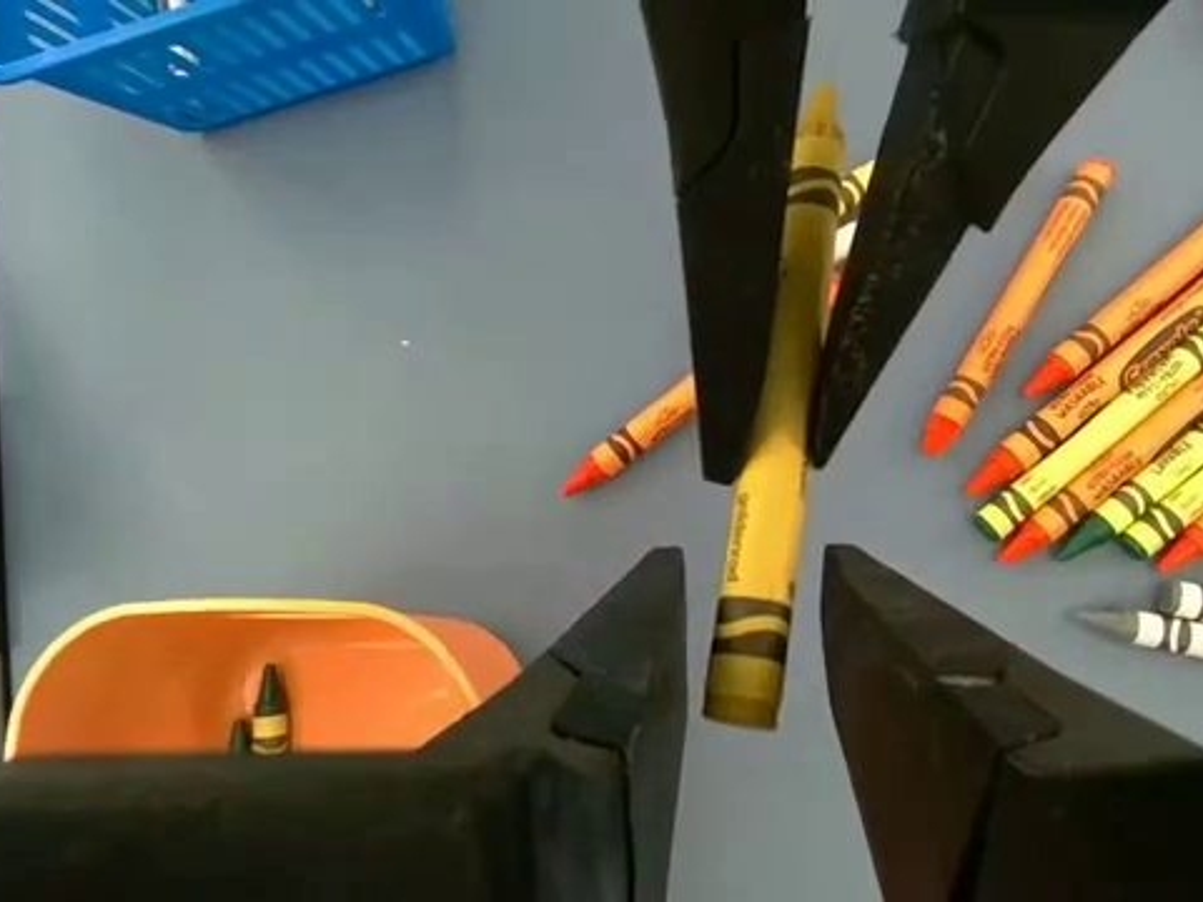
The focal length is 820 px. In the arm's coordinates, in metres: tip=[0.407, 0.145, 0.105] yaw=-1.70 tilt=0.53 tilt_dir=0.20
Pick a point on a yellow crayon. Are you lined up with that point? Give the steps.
Yellow crayon: at (745, 680)
Going straight down, the gripper lands at: (766, 585)
Error right in the picture ~ 0.000 m
Error up in the picture ~ -0.009 m
Picture right, in the arm's axes = (cos(yaw), sin(yaw)) = (cos(-1.70), sin(-1.70)) = (-0.129, -0.992)
Picture up, in the arm's axes = (-sin(yaw), cos(yaw)) = (0.992, -0.129)
Move = error right * picture right + error up * picture up = 0.000 * (-0.129, -0.992) + (-0.009) * (0.992, -0.129) = (-0.009, 0.001) m
Goal = tip + move = (0.407, 0.145) + (-0.009, 0.001) = (0.398, 0.146) m
Length of the move = sqrt((-0.009)**2 + 0.001**2) = 0.009 m
Lined up (within 0.02 m)? 0.009 < 0.02, so yes
